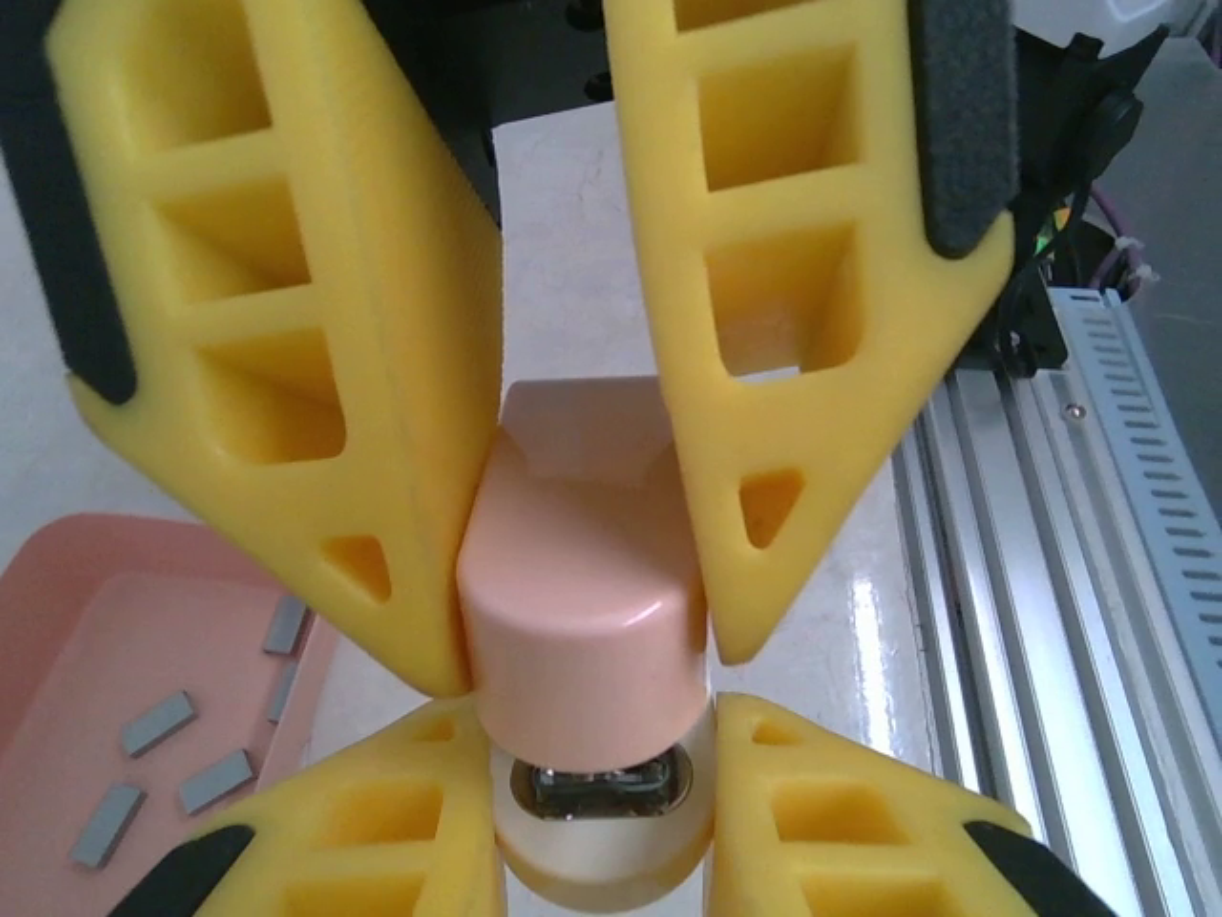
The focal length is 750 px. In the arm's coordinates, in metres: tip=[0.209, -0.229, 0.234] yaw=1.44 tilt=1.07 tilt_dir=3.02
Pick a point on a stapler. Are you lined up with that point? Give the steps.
Stapler: at (575, 575)
Where the gripper would land if lowered vertically: (606, 744)
Offset right in the picture ~ -0.002 m
Offset up in the picture ~ 0.002 m
Picture right, in the arm's axes = (cos(yaw), sin(yaw)) = (cos(1.44), sin(1.44)) = (0.130, 0.991)
Picture up, in the arm's axes = (-sin(yaw), cos(yaw)) = (-0.991, 0.130)
Move = offset right * picture right + offset up * picture up = -0.002 * (0.130, 0.991) + 0.002 * (-0.991, 0.130) = (-0.002, -0.002) m
New position = tip + move = (0.209, -0.229) + (-0.002, -0.002) = (0.207, -0.231) m
Distance to move = sqrt((-0.002)**2 + (-0.002)**2) = 0.003 m
Lined up (within 0.02 m)? 0.003 < 0.02, so yes
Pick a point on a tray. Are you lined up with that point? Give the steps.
Tray: at (77, 612)
Where the gripper would land if lowered vertically: (606, 744)
Offset right in the picture ~ -0.233 m
Offset up in the picture ~ 0.111 m
Picture right, in the arm's axes = (cos(yaw), sin(yaw)) = (cos(1.44), sin(1.44)) = (0.130, 0.991)
Picture up, in the arm's axes = (-sin(yaw), cos(yaw)) = (-0.991, 0.130)
Move = offset right * picture right + offset up * picture up = -0.233 * (0.130, 0.991) + 0.111 * (-0.991, 0.130) = (-0.140, -0.216) m
New position = tip + move = (0.209, -0.229) + (-0.140, -0.216) = (0.069, -0.445) m
Distance to move = sqrt((-0.140)**2 + (-0.216)**2) = 0.257 m
Lined up (within 0.02 m)? 0.257 >= 0.02, so no
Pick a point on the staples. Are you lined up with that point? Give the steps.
Staples: at (159, 723)
Where the gripper would land if lowered vertically: (606, 744)
Offset right in the picture ~ -0.181 m
Offset up in the picture ~ 0.062 m
Picture right, in the arm's axes = (cos(yaw), sin(yaw)) = (cos(1.44), sin(1.44)) = (0.130, 0.991)
Picture up, in the arm's axes = (-sin(yaw), cos(yaw)) = (-0.991, 0.130)
Move = offset right * picture right + offset up * picture up = -0.181 * (0.130, 0.991) + 0.062 * (-0.991, 0.130) = (-0.085, -0.171) m
New position = tip + move = (0.209, -0.229) + (-0.085, -0.171) = (0.124, -0.400) m
Distance to move = sqrt((-0.085)**2 + (-0.171)**2) = 0.191 m
Lined up (within 0.02 m)? 0.191 >= 0.02, so no
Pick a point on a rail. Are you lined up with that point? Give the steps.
Rail: at (1032, 575)
Where the gripper would land if lowered vertically: (606, 744)
Offset right in the picture ~ 0.200 m
Offset up in the picture ~ 0.132 m
Picture right, in the arm's axes = (cos(yaw), sin(yaw)) = (cos(1.44), sin(1.44)) = (0.130, 0.991)
Picture up, in the arm's axes = (-sin(yaw), cos(yaw)) = (-0.991, 0.130)
Move = offset right * picture right + offset up * picture up = 0.200 * (0.130, 0.991) + 0.132 * (-0.991, 0.130) = (-0.105, 0.215) m
New position = tip + move = (0.209, -0.229) + (-0.105, 0.215) = (0.104, -0.014) m
Distance to move = sqrt((-0.105)**2 + 0.215**2) = 0.239 m
Lined up (within 0.02 m)? 0.239 >= 0.02, so no
